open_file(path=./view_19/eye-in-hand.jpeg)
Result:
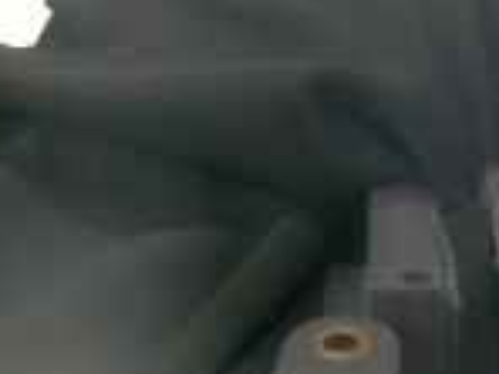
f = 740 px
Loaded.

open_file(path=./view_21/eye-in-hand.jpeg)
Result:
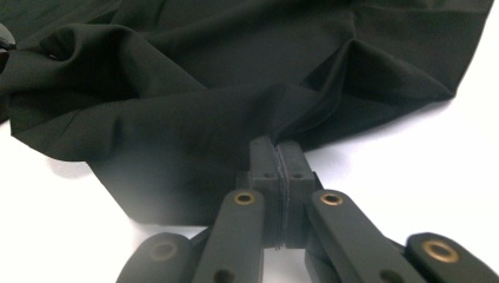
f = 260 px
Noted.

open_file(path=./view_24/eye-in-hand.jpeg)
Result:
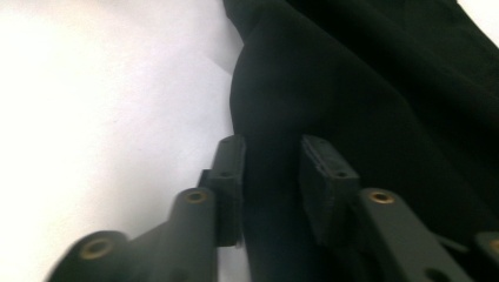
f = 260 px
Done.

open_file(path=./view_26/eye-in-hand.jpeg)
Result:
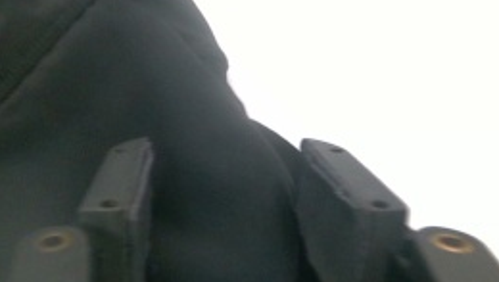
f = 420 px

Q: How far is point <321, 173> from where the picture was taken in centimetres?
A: The estimated depth of point <321, 173> from the camera is 9 centimeters.
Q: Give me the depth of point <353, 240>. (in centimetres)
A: The range from the camera to point <353, 240> is 7 centimeters.
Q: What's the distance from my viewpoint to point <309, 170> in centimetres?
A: The depth of point <309, 170> is 9 centimeters.
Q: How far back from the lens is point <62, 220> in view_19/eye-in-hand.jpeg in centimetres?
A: Point <62, 220> in view_19/eye-in-hand.jpeg appears at a camera distance of 16 centimeters.
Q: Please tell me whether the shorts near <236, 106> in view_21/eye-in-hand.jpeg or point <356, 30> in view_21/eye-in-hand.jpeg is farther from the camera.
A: Of the shorts near <236, 106> in view_21/eye-in-hand.jpeg and point <356, 30> in view_21/eye-in-hand.jpeg, the one farther from the camera is point <356, 30> in view_21/eye-in-hand.jpeg.
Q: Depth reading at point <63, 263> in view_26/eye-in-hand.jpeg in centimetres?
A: The camera sees point <63, 263> in view_26/eye-in-hand.jpeg at a depth of 6 centimeters.
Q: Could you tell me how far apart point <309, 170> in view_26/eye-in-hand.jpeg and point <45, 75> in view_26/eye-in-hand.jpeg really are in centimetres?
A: The Euclidean distance from point <309, 170> in view_26/eye-in-hand.jpeg to point <45, 75> in view_26/eye-in-hand.jpeg measures 11 centimeters.
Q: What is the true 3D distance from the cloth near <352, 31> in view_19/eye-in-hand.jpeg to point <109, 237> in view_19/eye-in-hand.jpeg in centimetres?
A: distance from the cloth near <352, 31> in view_19/eye-in-hand.jpeg to point <109, 237> in view_19/eye-in-hand.jpeg is roughly 7 centimeters
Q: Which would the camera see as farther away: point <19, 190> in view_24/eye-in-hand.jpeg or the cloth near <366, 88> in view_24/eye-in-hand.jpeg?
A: Of the two, point <19, 190> in view_24/eye-in-hand.jpeg and the cloth near <366, 88> in view_24/eye-in-hand.jpeg, the farther is the cloth near <366, 88> in view_24/eye-in-hand.jpeg.
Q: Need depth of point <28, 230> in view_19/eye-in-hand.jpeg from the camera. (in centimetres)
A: Point <28, 230> in view_19/eye-in-hand.jpeg sits 17 centimeters from the camera.
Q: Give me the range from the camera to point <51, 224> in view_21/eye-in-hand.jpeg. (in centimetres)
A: Measured from the camera, point <51, 224> in view_21/eye-in-hand.jpeg is 12 centimeters away.
